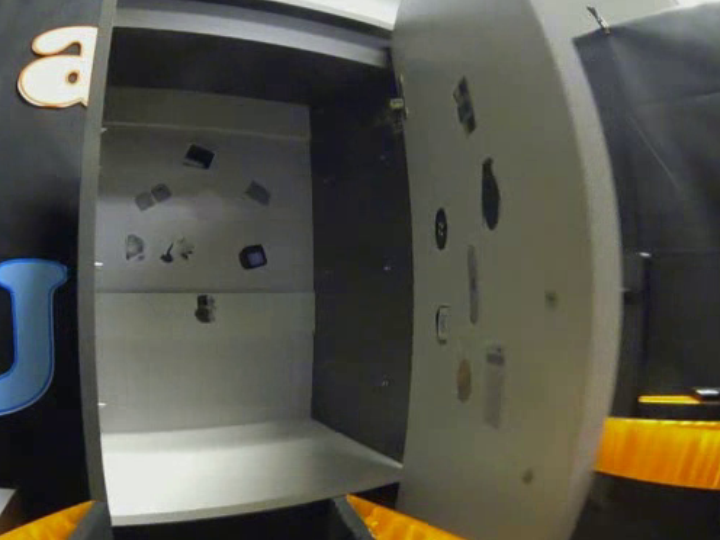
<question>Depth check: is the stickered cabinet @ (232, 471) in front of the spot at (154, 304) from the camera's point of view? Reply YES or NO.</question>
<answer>YES</answer>
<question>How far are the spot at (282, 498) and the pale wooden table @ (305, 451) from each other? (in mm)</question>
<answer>not in view</answer>
